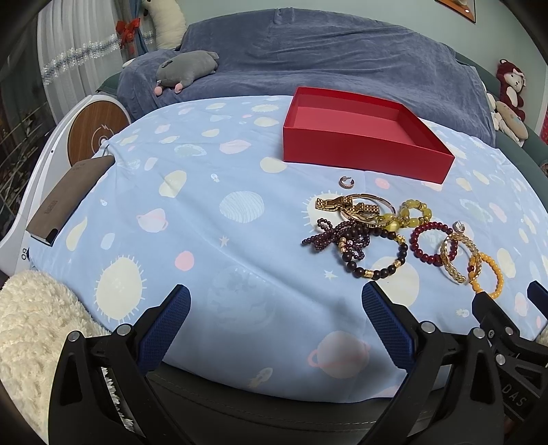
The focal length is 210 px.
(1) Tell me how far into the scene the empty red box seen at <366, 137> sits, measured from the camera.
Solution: About 21.6 cm.
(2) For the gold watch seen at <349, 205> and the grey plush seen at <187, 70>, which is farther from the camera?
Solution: The grey plush.
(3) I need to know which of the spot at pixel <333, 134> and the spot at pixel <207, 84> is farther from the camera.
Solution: The spot at pixel <207, 84>.
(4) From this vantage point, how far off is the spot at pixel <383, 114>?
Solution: About 38.3 cm.
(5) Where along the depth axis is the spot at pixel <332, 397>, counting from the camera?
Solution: About 9.6 cm.
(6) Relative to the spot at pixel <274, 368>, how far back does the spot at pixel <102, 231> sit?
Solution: About 8.1 cm.
